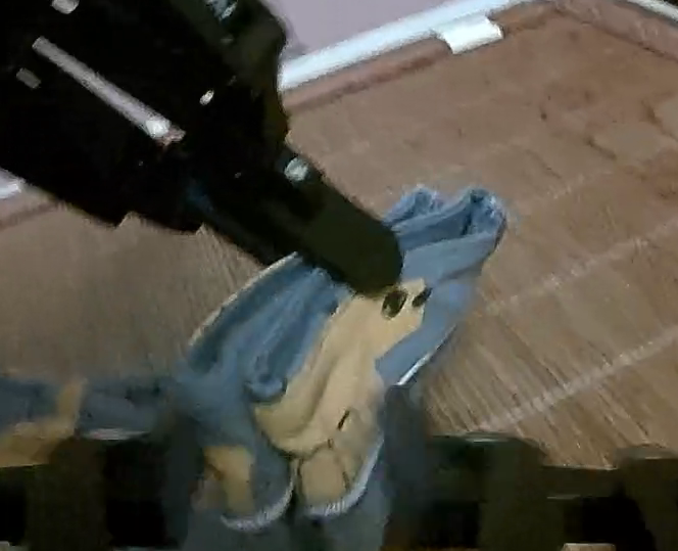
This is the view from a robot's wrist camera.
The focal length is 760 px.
Q: In this picture, how far from the camera is pixel <437, 111>? Reply in plain English.
A: Pixel <437, 111> sits about 18.3 in away.
Q: How much more distant than pixel <208, 208> is pixel <160, 311>? Reply in plain English.
A: 7.3 in behind.
Q: Could you check if pixel <157, 74> is closer to the camera than 3.5 in?
A: no
Q: i need the depth for pixel <576, 431>
Reply in plain English.
A: About 9.3 in from the camera.
Q: What distance is pixel <616, 196> from the camera at? Reply in plain English.
A: Roughly 13.4 in from the viewpoint.
Q: What's the z-distance of pixel <546, 76> from the camera? Reply in plain English.
A: It's roughly 18.5 in from the lens.
